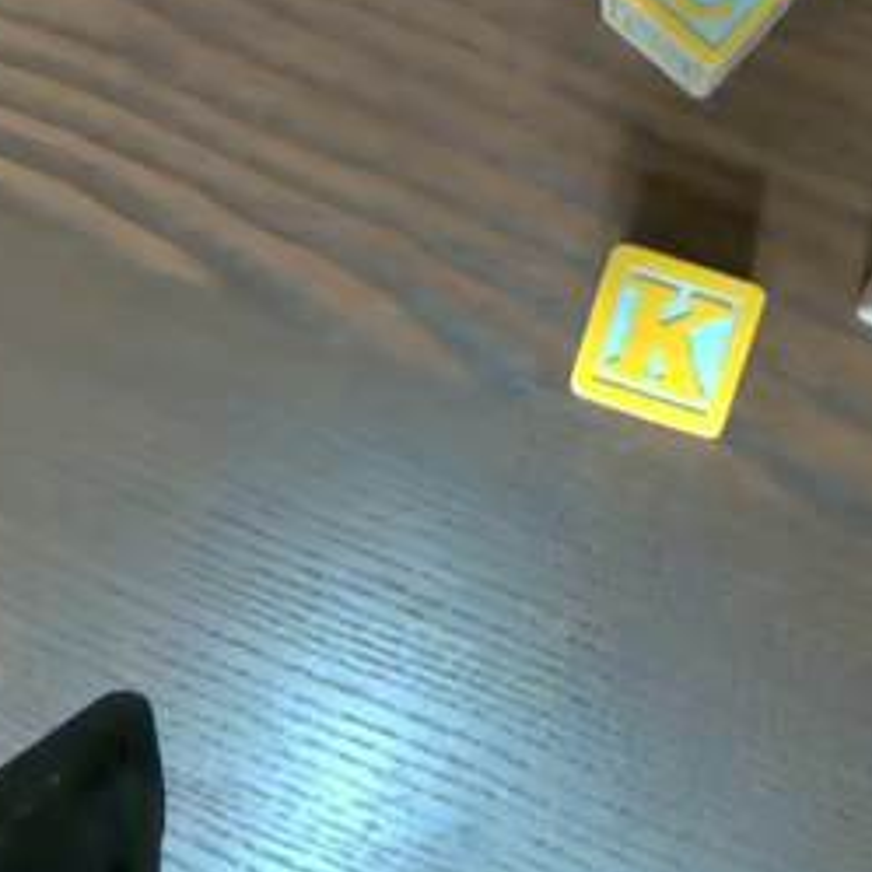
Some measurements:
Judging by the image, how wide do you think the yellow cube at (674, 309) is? The yellow cube at (674, 309) is approximately 3.0 cm in width.
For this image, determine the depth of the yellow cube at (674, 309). From the lens, the yellow cube at (674, 309) is about 21.4 cm away.
